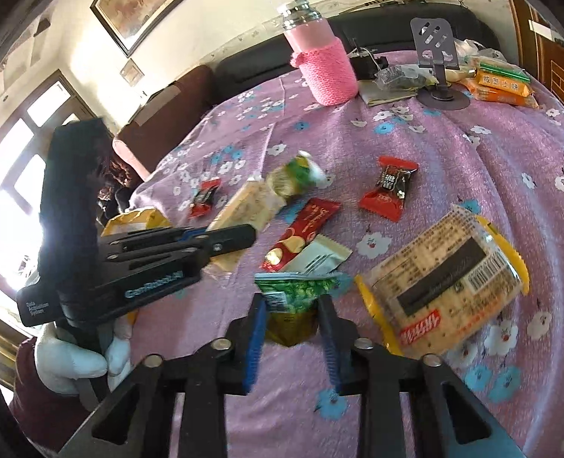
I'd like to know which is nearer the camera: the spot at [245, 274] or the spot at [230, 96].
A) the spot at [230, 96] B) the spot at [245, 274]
B)
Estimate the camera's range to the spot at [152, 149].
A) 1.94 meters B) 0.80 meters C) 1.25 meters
C)
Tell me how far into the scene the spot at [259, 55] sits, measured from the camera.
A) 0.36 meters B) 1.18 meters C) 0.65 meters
B)
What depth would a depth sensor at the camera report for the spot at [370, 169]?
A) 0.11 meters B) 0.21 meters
B)
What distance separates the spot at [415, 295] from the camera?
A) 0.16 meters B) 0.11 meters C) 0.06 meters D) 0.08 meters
B)
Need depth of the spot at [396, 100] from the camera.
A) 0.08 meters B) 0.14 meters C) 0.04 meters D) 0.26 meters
D)
